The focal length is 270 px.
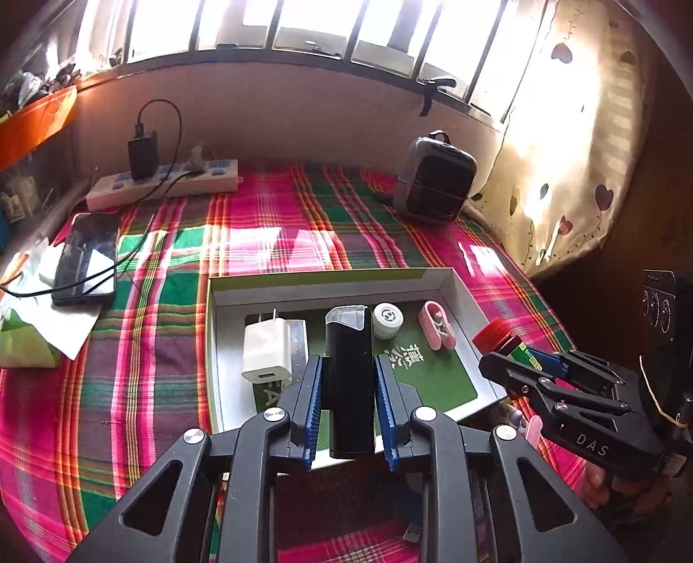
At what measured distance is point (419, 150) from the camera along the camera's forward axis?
1.086 feet

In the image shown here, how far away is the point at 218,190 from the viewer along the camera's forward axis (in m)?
0.333

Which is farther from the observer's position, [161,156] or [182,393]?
[161,156]

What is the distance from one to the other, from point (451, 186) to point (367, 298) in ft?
0.785

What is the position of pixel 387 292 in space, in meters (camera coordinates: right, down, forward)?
(0.042, -0.002, 0.266)

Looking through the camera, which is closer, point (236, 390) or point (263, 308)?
point (236, 390)

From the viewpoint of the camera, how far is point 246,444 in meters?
0.063

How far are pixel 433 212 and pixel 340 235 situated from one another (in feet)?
0.545

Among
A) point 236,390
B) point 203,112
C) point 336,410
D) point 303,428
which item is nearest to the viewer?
point 303,428

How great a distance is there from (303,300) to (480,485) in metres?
0.202

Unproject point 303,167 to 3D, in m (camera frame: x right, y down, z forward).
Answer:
(-0.078, -0.235, 0.453)

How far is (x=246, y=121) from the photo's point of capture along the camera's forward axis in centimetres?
37.7

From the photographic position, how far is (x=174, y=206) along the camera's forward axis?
0.961 ft

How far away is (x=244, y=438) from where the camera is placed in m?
0.066

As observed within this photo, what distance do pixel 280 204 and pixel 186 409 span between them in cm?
28.8

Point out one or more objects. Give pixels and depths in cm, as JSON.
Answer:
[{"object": "black case", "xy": [351, 373], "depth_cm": 10.6}, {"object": "box", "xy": [460, 285], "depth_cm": 26.5}]

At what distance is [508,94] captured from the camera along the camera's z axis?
43.1 centimetres

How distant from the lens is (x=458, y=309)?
270mm
